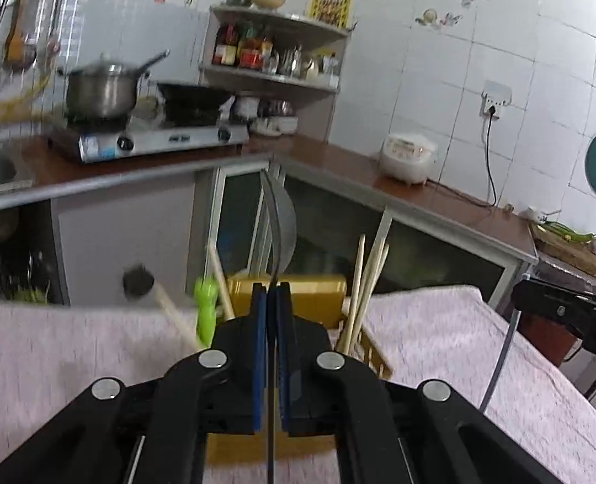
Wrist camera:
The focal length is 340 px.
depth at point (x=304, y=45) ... 169.4 cm.
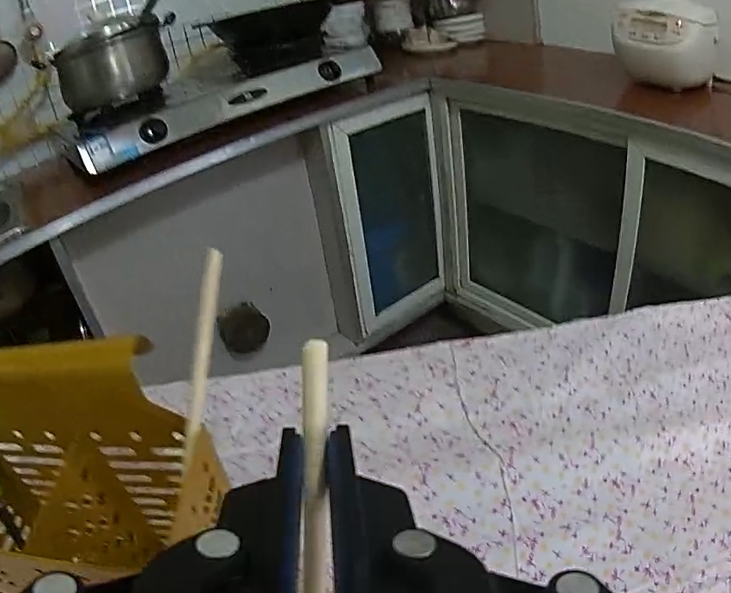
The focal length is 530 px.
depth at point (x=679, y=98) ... 93.2 cm.
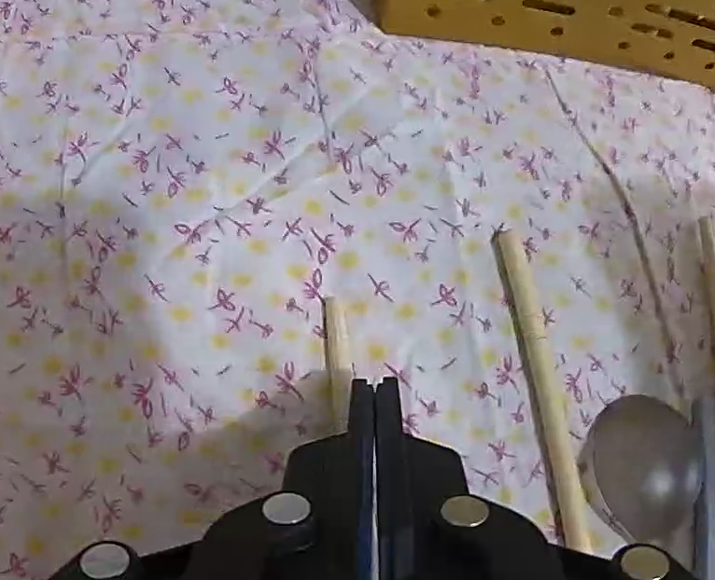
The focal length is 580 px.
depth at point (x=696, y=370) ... 15.3 cm.
